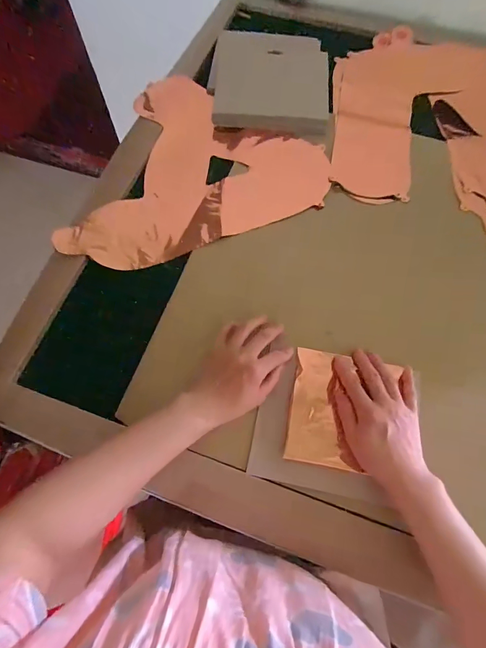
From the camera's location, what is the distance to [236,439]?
425 millimetres

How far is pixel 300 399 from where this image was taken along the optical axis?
43.8 centimetres

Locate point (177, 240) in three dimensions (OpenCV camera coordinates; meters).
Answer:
(-0.096, -0.122, 0.530)

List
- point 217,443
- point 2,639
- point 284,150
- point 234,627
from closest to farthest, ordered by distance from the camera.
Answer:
point 2,639, point 234,627, point 217,443, point 284,150

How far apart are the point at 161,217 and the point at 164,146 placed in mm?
153

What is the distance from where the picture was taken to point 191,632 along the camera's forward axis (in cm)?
24.7

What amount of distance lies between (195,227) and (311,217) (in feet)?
0.583

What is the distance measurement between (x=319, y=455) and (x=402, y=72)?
2.293 ft

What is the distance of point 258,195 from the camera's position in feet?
1.827

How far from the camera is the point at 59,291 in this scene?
0.500m

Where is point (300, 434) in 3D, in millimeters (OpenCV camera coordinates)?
(68, 130, 426)

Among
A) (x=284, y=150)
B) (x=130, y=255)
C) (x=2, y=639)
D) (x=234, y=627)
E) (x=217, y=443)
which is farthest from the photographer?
(x=284, y=150)

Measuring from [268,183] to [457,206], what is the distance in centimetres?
29.1

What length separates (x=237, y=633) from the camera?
0.858 feet

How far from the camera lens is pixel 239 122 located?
2.025 feet

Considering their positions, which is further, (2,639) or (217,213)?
(217,213)

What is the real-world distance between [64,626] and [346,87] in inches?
32.87

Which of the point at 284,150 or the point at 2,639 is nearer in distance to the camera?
the point at 2,639

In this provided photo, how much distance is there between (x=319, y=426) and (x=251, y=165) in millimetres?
414

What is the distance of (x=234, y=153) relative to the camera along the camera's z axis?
60.1 centimetres

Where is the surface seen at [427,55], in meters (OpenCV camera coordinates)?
(0.343, -0.499, 0.671)

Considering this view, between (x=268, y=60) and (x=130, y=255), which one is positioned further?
(x=268, y=60)

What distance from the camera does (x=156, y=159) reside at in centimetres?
59.0
